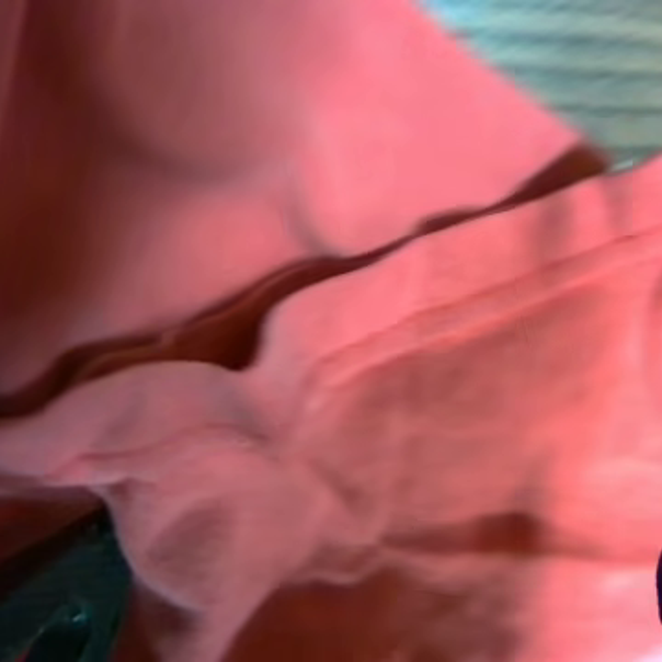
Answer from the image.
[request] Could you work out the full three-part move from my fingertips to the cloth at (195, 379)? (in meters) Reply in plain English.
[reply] 0.036 meters to the left, 0.017 meters up and 0.023 meters forward in the hand's frame.
